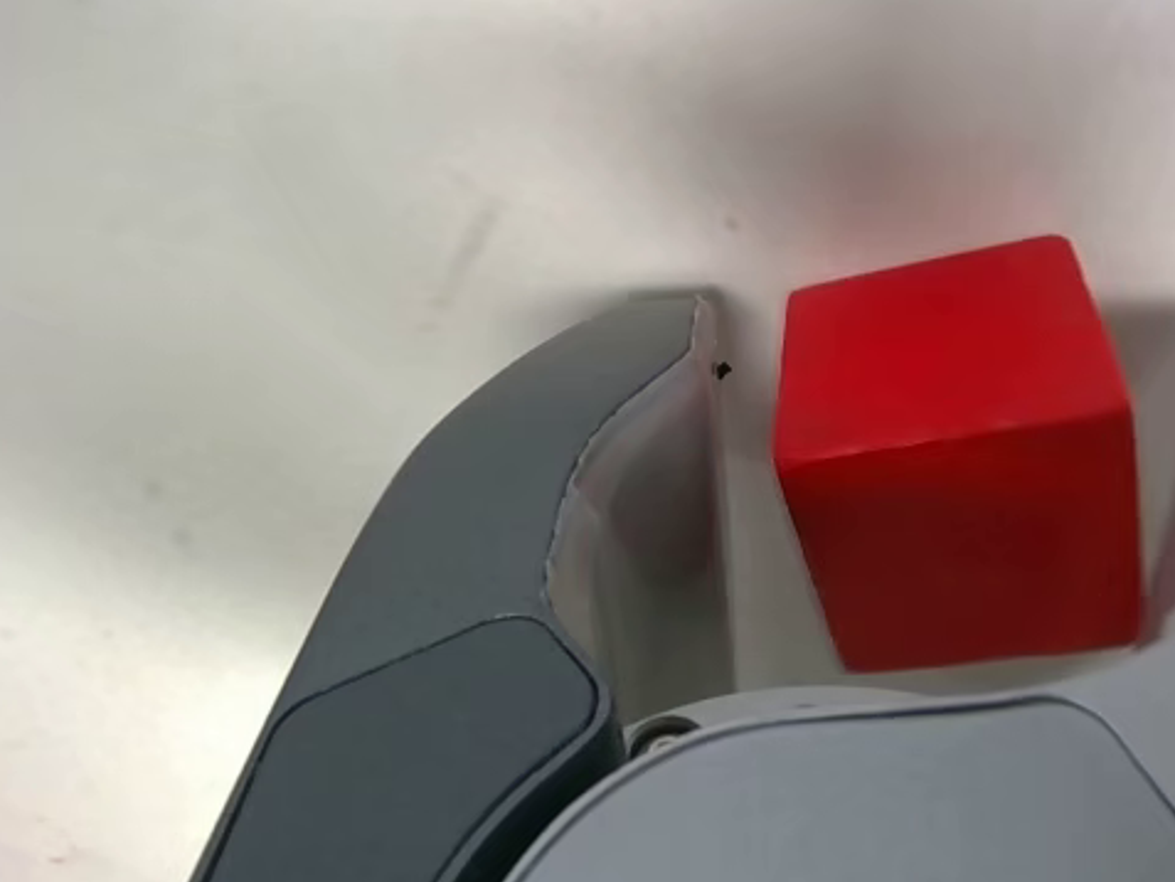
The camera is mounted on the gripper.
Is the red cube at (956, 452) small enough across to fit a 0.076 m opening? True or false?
True.
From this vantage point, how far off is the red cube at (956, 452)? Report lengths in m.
0.105 m.
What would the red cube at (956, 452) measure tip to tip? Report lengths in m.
0.054 m.
